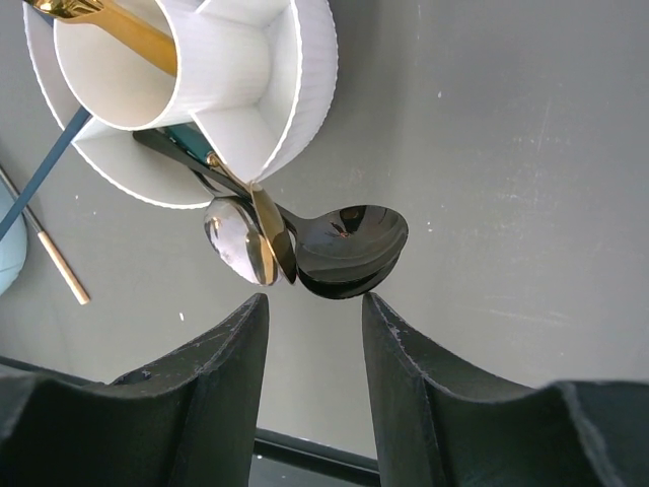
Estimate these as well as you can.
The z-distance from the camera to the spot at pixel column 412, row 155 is two hundred sixty-one millimetres.
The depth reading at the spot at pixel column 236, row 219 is one hundred sixty-nine millimetres.
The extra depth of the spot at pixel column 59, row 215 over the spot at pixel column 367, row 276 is two hundred thirty-eight millimetres.
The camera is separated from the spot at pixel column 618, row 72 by two hundred fourteen millimetres.
